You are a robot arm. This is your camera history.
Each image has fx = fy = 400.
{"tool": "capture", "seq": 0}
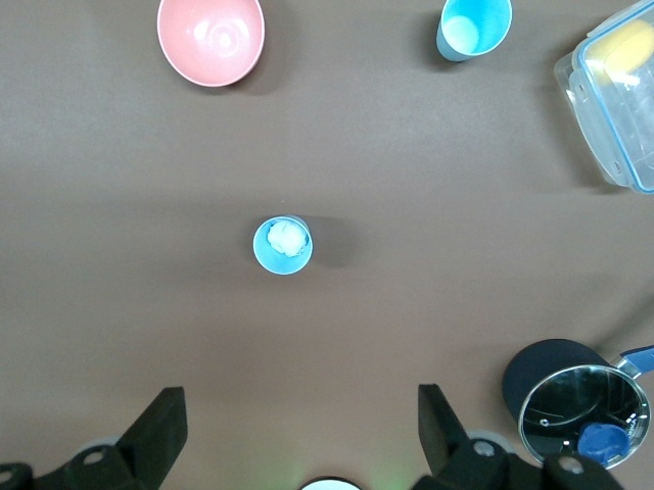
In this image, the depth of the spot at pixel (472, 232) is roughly 0.566 m.
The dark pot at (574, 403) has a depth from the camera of 0.557 m.
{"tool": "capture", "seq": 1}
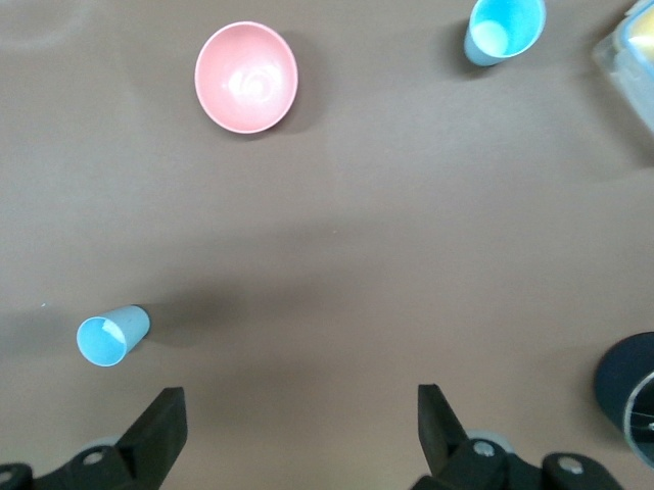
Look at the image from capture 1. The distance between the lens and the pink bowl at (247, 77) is 0.542 m.
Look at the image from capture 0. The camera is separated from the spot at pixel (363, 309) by 0.608 m.
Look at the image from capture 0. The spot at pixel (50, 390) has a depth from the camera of 0.688 m.
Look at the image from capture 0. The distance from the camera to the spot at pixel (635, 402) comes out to 0.523 m.
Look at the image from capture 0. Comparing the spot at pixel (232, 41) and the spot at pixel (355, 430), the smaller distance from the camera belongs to the spot at pixel (232, 41).
